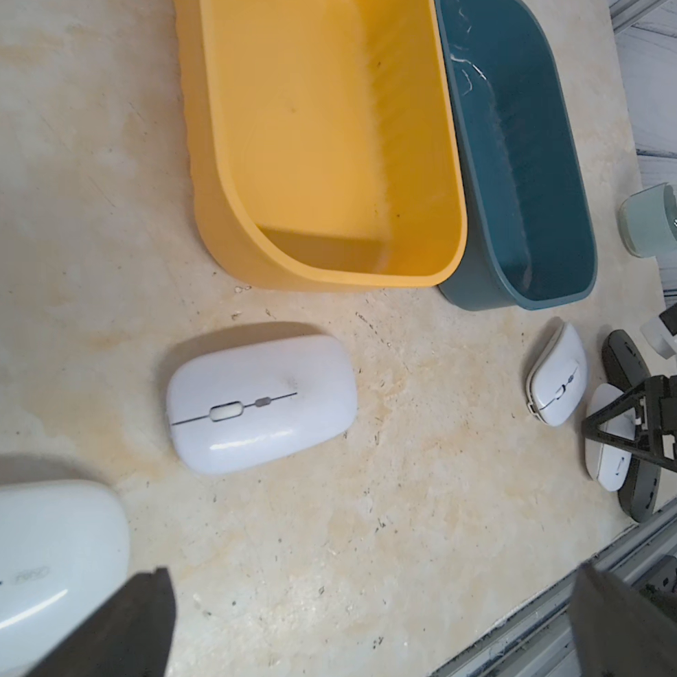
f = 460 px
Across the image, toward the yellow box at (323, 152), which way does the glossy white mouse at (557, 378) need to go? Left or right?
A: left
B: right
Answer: A: left
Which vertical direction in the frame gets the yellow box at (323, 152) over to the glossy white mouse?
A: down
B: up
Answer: A: down
